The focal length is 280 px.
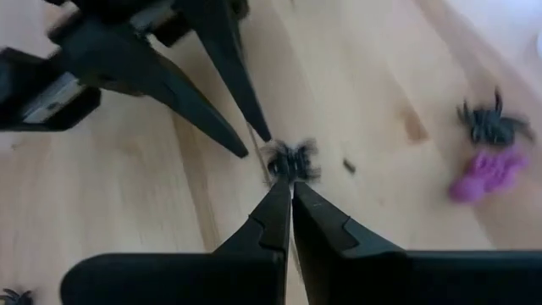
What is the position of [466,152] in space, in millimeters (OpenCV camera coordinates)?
(99, 1, 136)

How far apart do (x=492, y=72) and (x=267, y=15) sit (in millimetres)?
135

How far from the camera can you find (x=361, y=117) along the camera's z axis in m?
0.15

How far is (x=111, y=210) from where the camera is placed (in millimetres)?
166

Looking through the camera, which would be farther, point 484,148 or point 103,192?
point 103,192

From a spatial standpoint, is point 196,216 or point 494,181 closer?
point 494,181

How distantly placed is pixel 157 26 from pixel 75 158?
0.11 metres

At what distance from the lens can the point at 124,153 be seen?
0.575 ft

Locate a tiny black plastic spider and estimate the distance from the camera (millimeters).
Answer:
(289,159), 152 millimeters

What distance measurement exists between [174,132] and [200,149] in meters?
0.02

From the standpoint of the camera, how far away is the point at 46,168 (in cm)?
18.5

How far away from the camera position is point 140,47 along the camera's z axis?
0.377 feet

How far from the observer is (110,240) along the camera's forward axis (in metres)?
0.16

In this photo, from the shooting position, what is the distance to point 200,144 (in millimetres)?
167

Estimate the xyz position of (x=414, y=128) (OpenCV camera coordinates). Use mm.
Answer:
(77, -12, 144)

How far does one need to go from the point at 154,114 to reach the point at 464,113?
0.589ft

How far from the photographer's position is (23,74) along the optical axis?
114 millimetres

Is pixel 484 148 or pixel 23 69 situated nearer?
pixel 23 69
